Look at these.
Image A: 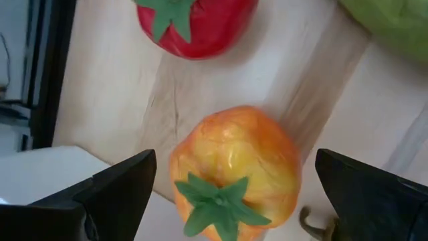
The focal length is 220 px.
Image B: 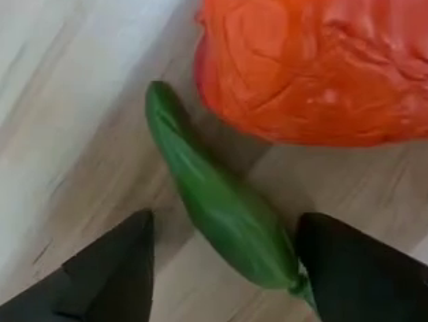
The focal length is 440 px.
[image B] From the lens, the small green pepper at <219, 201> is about 96 millimetres away.
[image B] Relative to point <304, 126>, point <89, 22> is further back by 23 millimetres.
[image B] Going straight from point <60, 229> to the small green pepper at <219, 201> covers 43 millimetres.
